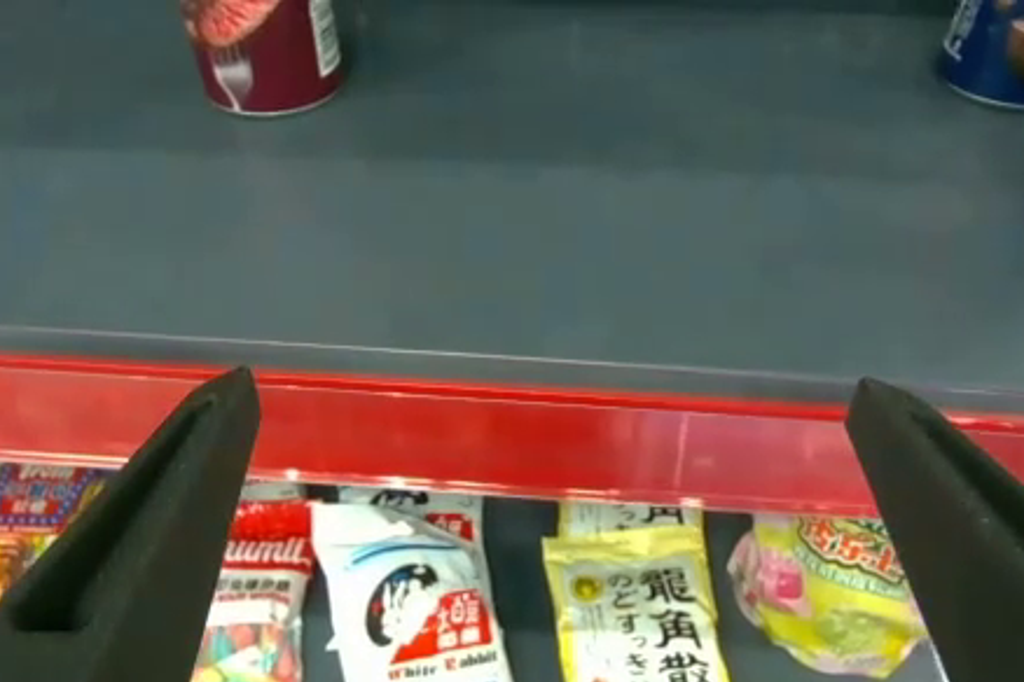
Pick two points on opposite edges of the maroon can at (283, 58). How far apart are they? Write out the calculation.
Actual size ≈ 5.7 cm
Endpoints: (195, 58), (340, 58)
Size in pixels = 340 − 195 = 145 px
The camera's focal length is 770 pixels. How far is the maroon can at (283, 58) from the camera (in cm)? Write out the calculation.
Depth = focal length × actual size ÷ size in pixels = 770 × 5.7 ÷ 145 = 30.3 cm
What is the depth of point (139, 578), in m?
0.09
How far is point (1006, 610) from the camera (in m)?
0.09
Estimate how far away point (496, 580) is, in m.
0.57
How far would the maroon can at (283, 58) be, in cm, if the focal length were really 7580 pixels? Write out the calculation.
Depth = focal length × actual size ÷ size in pixels = 7580 × 5.7 ÷ 145 = 298.0 cm
